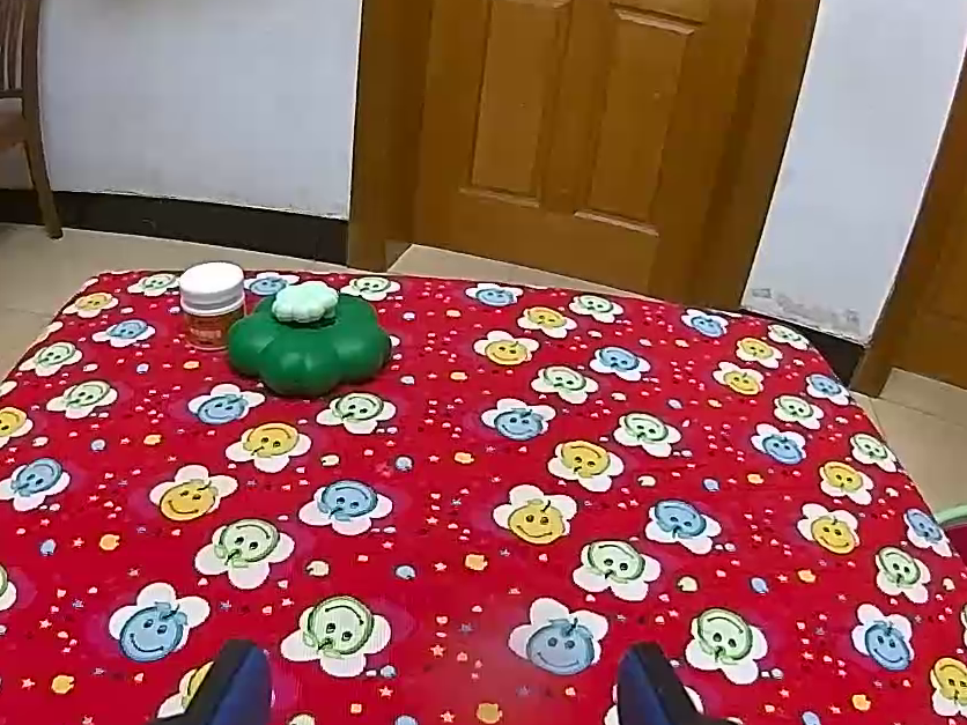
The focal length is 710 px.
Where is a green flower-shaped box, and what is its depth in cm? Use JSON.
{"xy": [302, 360], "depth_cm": 37.9}
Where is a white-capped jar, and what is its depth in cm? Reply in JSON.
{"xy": [206, 287], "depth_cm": 39.6}
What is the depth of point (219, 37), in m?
1.466
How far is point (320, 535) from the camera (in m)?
0.303
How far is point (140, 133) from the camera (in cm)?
167.3
